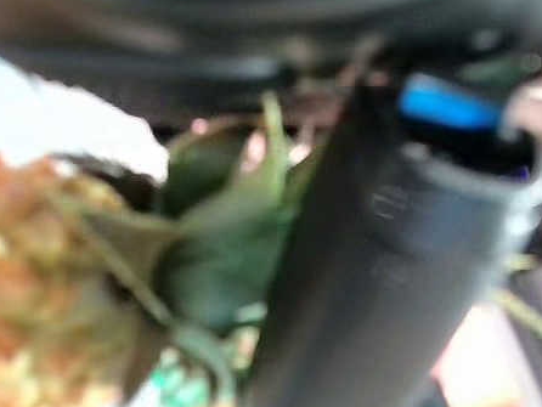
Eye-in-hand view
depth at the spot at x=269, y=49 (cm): 5
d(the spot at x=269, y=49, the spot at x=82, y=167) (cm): 7
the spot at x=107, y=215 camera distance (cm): 9
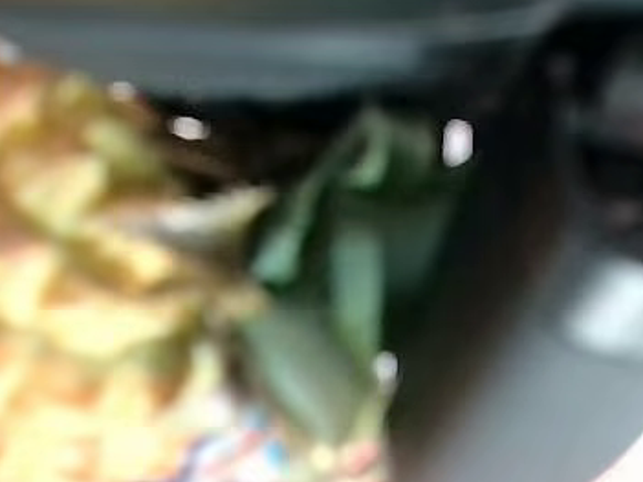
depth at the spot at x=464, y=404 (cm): 7
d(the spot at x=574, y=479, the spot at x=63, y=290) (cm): 9
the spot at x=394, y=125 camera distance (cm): 8
